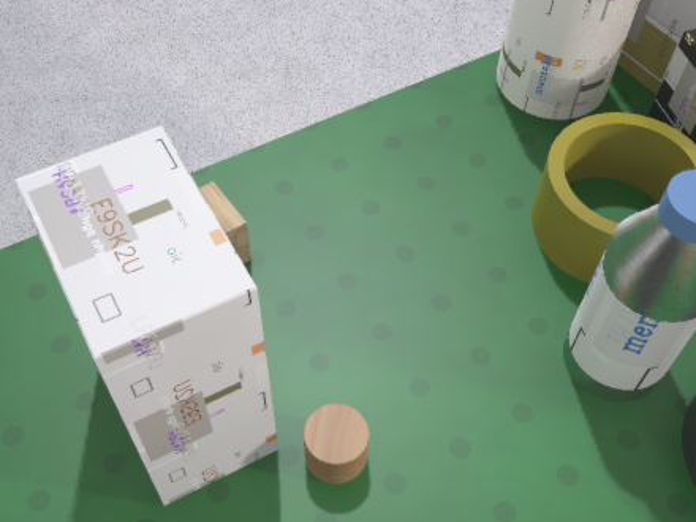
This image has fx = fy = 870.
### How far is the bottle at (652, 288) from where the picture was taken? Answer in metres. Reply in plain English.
The photo places the bottle at (652, 288) at a depth of 0.382 meters.

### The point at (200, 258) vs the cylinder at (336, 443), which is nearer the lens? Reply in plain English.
Of the point at (200, 258) and the cylinder at (336, 443), nearest the camera position is the point at (200, 258).

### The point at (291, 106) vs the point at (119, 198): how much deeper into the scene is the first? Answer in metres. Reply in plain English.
The extra depth of the point at (291, 106) over the point at (119, 198) is 1.418 meters.

